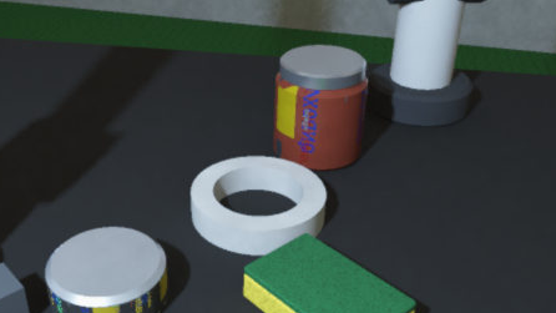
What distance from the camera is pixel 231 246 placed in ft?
1.683

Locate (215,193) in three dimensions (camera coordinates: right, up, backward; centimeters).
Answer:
(-5.5, -3.2, -56.2)

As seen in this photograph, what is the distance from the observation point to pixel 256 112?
728mm

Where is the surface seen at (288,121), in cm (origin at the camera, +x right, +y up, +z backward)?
(0.9, 3.2, -60.5)

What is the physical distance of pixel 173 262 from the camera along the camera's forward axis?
1.639 ft

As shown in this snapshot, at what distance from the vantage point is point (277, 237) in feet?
1.664

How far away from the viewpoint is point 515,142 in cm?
68.6

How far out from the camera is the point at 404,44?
2.284 ft

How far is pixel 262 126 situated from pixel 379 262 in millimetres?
238

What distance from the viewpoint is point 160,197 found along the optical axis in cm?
57.6

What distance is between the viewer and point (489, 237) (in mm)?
548
